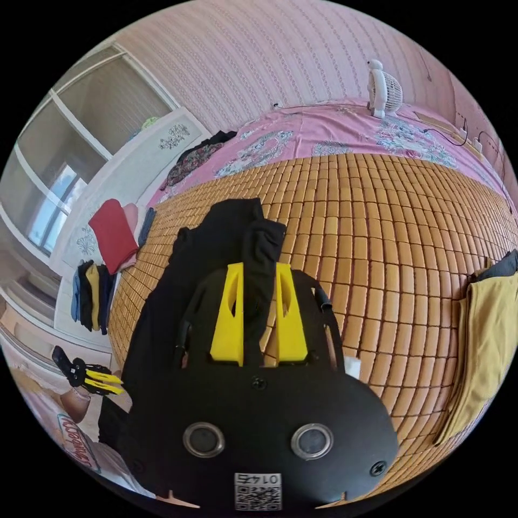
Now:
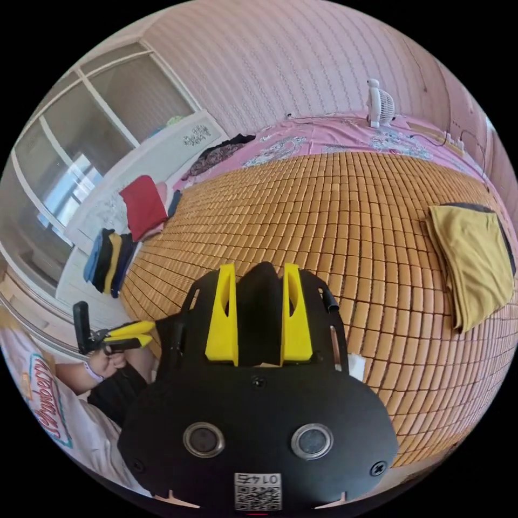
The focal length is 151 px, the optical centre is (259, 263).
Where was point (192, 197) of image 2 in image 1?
[164, 217]
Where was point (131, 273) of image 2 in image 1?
[114, 308]
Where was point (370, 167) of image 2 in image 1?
[384, 183]
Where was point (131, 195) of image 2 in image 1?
[100, 224]
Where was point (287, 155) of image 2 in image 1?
[267, 160]
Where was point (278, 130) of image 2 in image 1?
[261, 123]
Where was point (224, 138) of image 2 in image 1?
[204, 137]
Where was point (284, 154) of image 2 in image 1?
[263, 158]
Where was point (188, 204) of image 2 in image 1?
[158, 229]
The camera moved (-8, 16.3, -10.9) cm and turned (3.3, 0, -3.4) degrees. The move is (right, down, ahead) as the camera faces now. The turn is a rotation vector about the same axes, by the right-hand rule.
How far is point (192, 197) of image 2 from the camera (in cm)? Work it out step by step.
Match in image 1: (164, 217)
Lens distortion: too large to triangulate
Depth by eye ~ 75.6 cm
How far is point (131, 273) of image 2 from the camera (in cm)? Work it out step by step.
Match in image 1: (114, 308)
Lens distortion: too large to triangulate
Depth by eye ~ 62.2 cm
